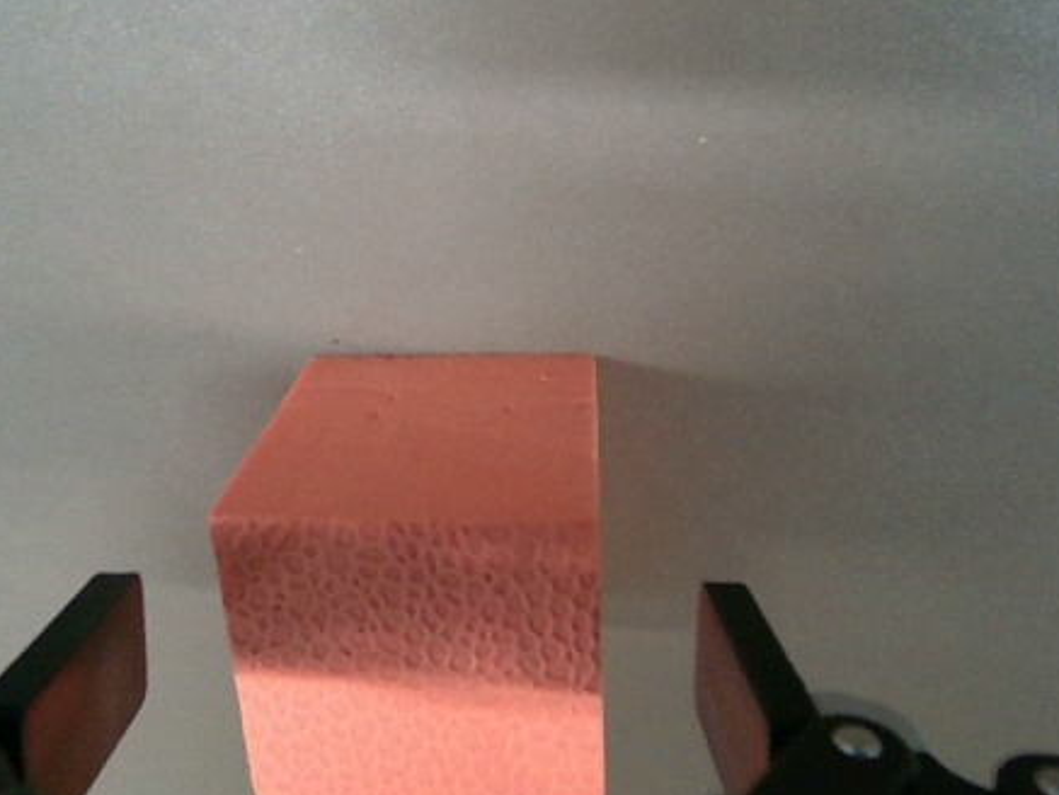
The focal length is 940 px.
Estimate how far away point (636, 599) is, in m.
0.211
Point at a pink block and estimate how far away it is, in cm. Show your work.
Location: (408, 524)
Endpoints: (223, 598), (598, 591)
Apparent size = √((598 - 223)² + (598 - 591)²) = 375 px
Actual size ≈ 5.9 cm
Distance from the camera = focal length · actual size / apparent size = 940 · 5.9 / 375 = 14.8 cm
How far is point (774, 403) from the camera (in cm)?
19.3
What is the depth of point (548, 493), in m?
0.145
